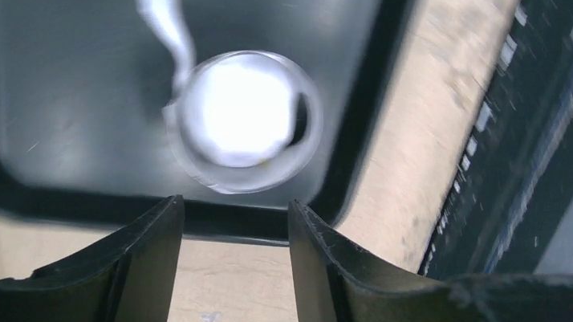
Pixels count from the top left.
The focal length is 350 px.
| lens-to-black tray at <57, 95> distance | 20 centimeters |
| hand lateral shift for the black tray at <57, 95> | left by 11 centimeters |
